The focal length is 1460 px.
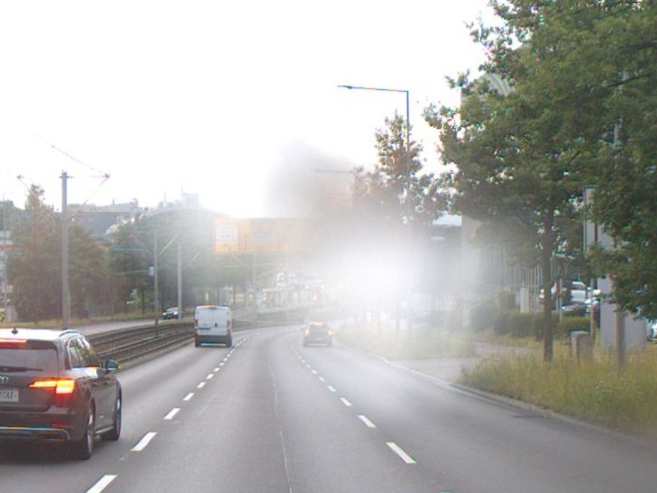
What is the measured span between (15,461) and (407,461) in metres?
4.53

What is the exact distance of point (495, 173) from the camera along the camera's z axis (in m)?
32.9

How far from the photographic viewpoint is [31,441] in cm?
1481

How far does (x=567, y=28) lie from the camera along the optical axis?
72.6ft

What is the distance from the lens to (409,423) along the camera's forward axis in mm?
23368

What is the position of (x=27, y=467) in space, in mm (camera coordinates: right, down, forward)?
(-3200, 2236, 15298)

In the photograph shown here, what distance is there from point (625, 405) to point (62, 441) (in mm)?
10528

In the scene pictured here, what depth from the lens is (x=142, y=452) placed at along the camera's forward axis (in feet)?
57.5

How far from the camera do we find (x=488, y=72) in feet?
112

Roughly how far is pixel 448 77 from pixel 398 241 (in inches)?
1411

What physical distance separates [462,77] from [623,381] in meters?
9.93

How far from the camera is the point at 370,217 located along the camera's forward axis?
70889mm

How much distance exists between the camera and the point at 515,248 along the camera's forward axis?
109 feet

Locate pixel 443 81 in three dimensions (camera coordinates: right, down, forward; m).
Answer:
(2.69, -3.65, 34.25)

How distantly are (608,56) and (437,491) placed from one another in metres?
8.87

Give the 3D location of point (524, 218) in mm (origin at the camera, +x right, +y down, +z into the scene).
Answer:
(4567, -610, 34125)

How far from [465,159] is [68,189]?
31820 millimetres

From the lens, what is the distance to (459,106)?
35042mm
